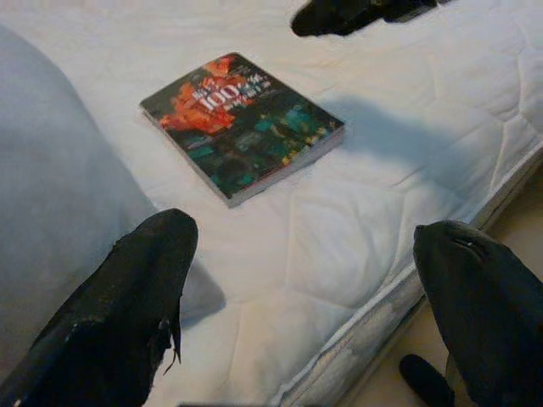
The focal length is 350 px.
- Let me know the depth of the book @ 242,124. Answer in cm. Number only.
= 37.4
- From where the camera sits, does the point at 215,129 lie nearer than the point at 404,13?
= No
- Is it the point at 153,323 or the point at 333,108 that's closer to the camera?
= point at 153,323
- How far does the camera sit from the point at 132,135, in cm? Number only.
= 39.2
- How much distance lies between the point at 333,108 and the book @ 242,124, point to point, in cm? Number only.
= 11.0
